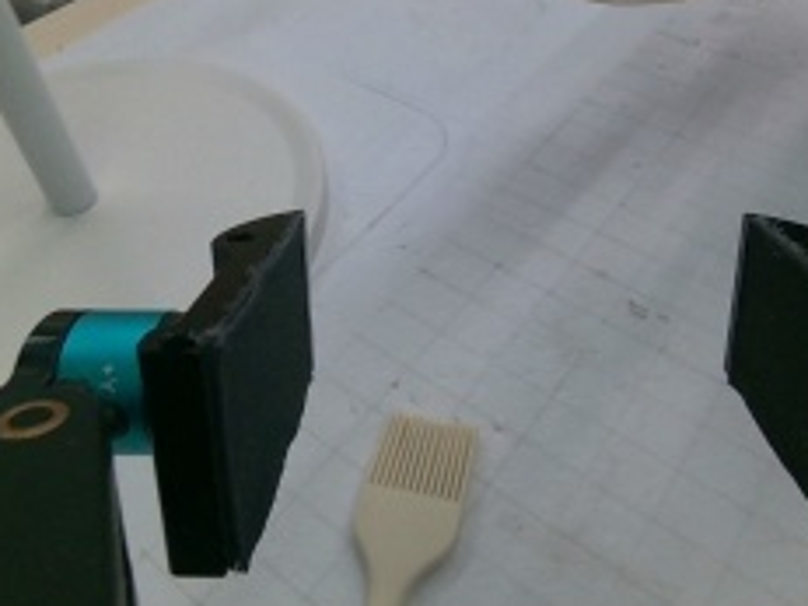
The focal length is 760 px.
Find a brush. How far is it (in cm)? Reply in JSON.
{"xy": [407, 509], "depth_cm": 22.7}
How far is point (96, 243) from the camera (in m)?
0.298
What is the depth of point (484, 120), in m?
0.367
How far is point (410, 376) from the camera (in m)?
0.267
